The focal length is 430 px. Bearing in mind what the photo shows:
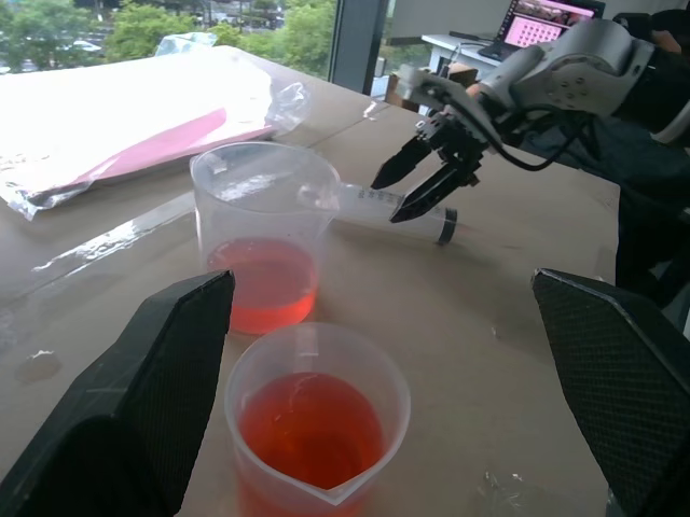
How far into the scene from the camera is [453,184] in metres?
0.367

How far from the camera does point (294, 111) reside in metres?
0.579

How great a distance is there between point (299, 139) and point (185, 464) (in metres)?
0.521

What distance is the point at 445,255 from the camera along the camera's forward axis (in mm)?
418

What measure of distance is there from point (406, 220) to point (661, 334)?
12.72 inches

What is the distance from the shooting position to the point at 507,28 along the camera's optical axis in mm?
1171

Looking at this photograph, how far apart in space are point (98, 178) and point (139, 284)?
15.3 cm

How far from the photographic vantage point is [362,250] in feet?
1.296

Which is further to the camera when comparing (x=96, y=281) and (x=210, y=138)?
(x=210, y=138)

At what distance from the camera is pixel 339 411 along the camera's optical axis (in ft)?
0.758

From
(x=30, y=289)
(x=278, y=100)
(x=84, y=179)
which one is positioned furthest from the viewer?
(x=278, y=100)

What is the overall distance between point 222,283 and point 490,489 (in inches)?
8.46

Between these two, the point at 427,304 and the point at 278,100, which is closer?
the point at 427,304

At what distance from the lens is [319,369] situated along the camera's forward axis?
0.246 metres

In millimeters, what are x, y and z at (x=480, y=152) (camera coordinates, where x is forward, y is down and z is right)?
(356, -88, 106)

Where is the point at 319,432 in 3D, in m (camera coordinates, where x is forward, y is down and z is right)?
(0.223, 0.091, -0.017)

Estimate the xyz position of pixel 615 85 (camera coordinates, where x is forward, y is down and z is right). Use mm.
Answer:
(328, -133, 201)

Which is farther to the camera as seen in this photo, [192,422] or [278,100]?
[278,100]

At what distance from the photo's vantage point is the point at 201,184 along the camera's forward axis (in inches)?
11.04

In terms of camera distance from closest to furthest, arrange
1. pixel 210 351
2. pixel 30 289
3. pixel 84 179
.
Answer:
pixel 210 351 < pixel 30 289 < pixel 84 179

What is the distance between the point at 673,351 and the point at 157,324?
0.258 ft

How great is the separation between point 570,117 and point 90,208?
1.420 ft

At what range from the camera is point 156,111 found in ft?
1.665
